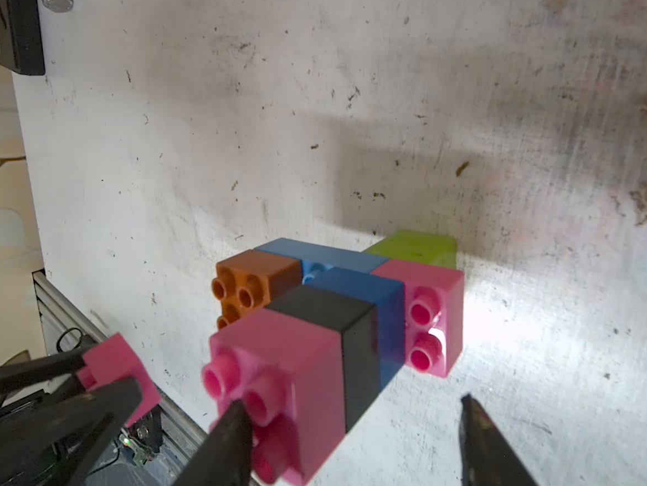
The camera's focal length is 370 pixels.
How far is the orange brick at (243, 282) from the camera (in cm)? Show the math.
Real size: about 3.8 cm
Endpoints: (216, 297), (291, 258)
Apparent size = sqrt((291 - 216)^2 + (297 - 258)^2) = 85 px
Distance from the camera = focal length * real size / apparent size = 370 * 3.8 / 85 = 16.5 cm
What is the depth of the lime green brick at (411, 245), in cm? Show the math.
Real size: about 3.6 cm
Endpoints: (380, 241), (456, 253)
Apparent size = sqrt((456 - 380)^2 + (253 - 241)^2) = 77 px
Distance from the camera = focal length * real size / apparent size = 370 * 3.6 / 77 = 17.3 cm
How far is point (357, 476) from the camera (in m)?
0.248
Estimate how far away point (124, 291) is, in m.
0.400
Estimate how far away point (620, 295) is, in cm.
14.4
